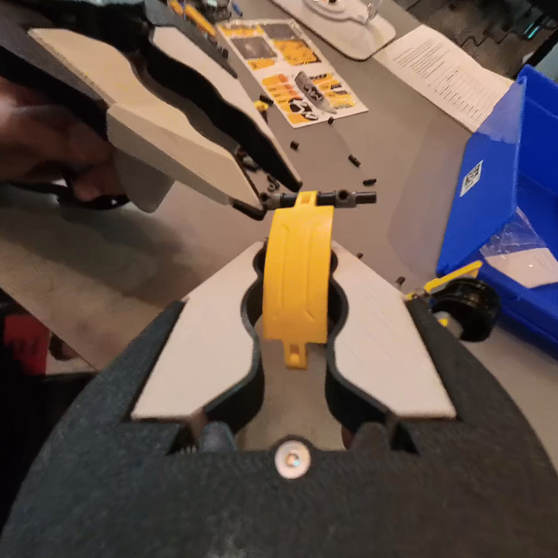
**Question:** Let me know whether the yellow curved panel at column 296, row 285 is farther from the camera than 20 centimetres. Return a boolean.
**Answer:** False

**Question:** How far would I have to move to get from the grey table at column 137, row 262 to the yellow curved panel at column 296, row 285 in a straight line? Answer in centimetres. Digits only.
**Answer:** 17.5

**Question:** what depth is the printed page at column 445, row 69 at
Answer in centimetres. Digits only.
**Answer:** 49.1

**Question:** Find the depth of the surface at column 111, row 446. Answer in centimetres. Digits only.
**Answer:** 6.1

**Question:** Which sits further from the lens, the surface at column 416, row 194 or the grey table at column 137, row 262?
**Answer:** surface at column 416, row 194

**Question:** Range to the sticker sheet at column 291, row 69? Answer in centimetres. Digits only.
**Answer:** 38.3

**Question:** Which sits closer to the camera, the surface at column 57, row 308 or the surface at column 315, row 165, in this frame?
**Answer:** surface at column 57, row 308

